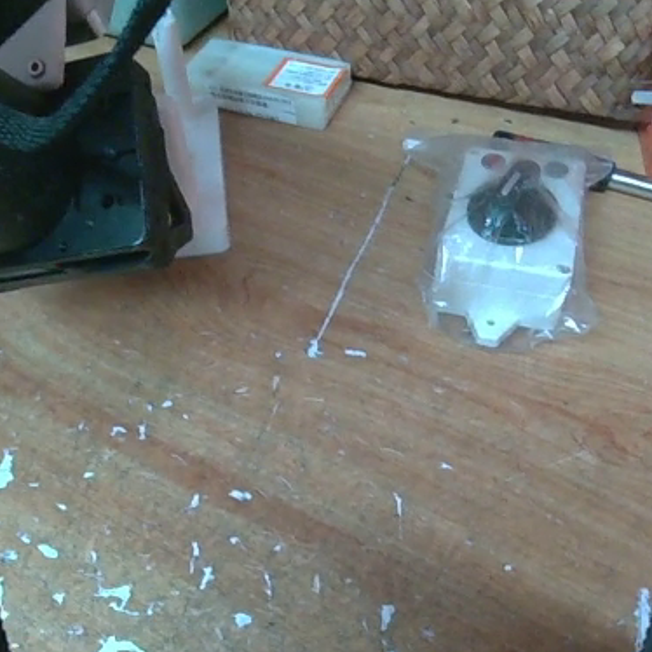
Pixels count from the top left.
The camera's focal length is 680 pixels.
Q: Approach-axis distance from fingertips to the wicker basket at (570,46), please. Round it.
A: ~0.34 meters.
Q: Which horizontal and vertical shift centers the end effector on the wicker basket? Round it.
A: Right by 0.13 meters, up by 0.08 meters.
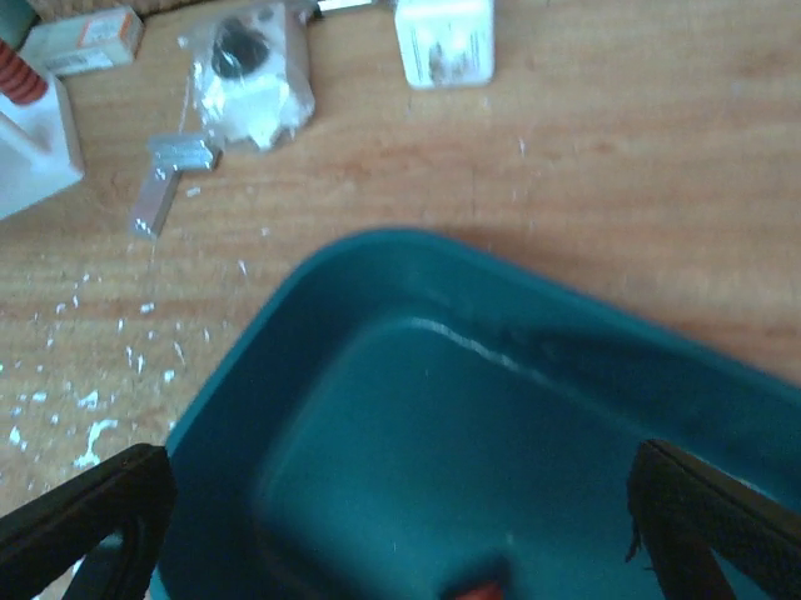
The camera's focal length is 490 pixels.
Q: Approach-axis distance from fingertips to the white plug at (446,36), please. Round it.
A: ~0.25 meters.
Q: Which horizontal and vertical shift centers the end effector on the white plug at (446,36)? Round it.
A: Right by 0.02 meters, up by 0.08 meters.
